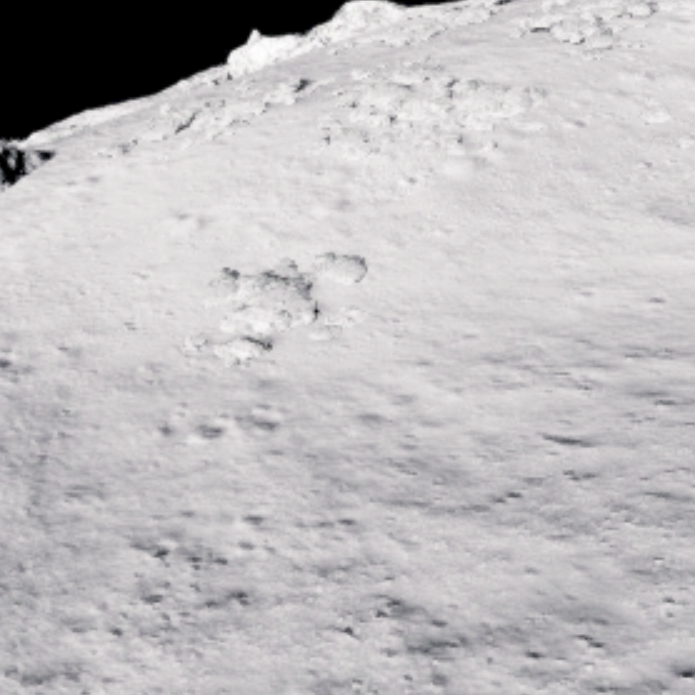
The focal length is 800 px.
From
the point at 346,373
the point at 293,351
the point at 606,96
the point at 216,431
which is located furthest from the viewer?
the point at 606,96

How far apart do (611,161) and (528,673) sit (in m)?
19.0

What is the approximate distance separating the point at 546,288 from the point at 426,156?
9375 millimetres

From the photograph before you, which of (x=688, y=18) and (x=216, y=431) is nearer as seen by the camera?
(x=216, y=431)

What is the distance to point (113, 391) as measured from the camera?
18504mm

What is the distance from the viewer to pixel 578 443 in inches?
514

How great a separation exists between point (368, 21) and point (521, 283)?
107ft

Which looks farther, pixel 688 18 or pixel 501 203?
pixel 688 18

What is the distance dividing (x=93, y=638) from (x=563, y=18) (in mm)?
32717

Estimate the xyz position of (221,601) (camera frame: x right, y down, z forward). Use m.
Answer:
(-1.77, 3.57, 11.03)

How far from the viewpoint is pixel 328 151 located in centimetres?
2905

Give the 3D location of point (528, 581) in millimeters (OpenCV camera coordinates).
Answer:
(2341, 3031, 10162)

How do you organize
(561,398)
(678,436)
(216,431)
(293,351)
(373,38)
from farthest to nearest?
1. (373,38)
2. (293,351)
3. (216,431)
4. (561,398)
5. (678,436)

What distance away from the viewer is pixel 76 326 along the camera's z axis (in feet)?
73.1

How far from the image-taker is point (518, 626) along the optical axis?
9.43 meters

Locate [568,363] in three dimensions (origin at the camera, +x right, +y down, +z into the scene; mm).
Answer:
(4441, 354, 16039)

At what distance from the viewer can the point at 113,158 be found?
34805 millimetres

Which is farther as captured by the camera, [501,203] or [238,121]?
[238,121]

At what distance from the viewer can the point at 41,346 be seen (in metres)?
21.5

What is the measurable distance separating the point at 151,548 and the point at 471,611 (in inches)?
216

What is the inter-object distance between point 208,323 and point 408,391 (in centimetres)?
690

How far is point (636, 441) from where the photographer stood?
12.8 m

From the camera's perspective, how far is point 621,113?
27008mm
